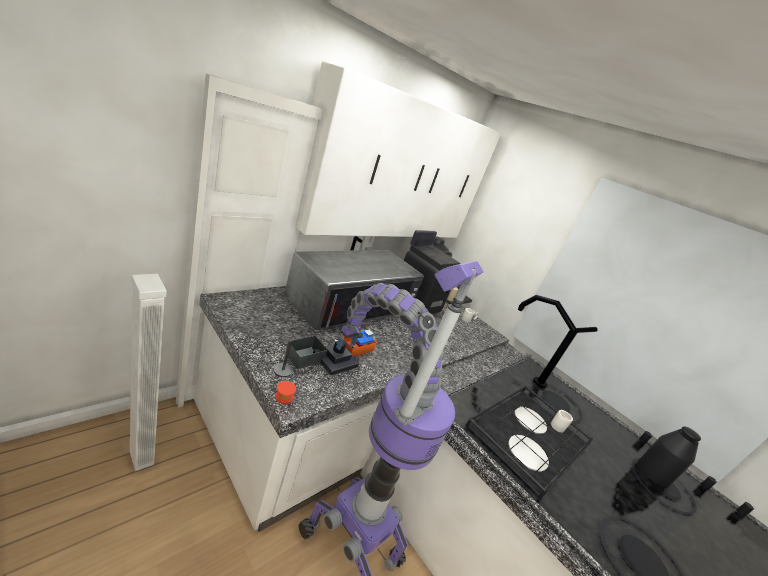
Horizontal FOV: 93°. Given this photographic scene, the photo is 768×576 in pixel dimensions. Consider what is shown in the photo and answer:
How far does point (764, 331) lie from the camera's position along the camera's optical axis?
214.6 cm

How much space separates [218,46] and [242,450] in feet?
7.091

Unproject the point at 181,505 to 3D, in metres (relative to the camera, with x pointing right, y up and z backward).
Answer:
(-1.160, -1.246, -2.102)

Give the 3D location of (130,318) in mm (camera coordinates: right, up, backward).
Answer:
(-1556, -187, -2253)

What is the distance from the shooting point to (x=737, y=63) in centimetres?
99.8

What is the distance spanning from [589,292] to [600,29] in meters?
2.100

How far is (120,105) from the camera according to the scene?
170.1cm

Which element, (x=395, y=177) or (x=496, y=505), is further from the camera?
(x=395, y=177)

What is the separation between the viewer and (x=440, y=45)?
2096 mm

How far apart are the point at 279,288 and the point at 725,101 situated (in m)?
2.487

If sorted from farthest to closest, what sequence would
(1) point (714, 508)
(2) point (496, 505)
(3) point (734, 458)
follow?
(3) point (734, 458), (1) point (714, 508), (2) point (496, 505)

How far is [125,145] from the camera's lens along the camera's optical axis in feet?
5.876

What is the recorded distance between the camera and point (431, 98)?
2.844 metres

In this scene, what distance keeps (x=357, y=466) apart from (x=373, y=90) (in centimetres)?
242.1

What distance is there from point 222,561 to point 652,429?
2.853m

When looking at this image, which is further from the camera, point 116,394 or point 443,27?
point 116,394

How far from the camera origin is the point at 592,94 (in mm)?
1961

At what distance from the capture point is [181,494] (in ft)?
7.061

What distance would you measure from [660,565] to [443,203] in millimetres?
2594

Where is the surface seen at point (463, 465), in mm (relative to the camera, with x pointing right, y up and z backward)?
(425, -949, -1961)

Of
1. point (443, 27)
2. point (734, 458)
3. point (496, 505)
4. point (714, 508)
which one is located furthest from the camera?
point (734, 458)

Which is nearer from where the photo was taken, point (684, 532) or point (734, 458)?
point (684, 532)

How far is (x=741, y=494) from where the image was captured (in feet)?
7.619
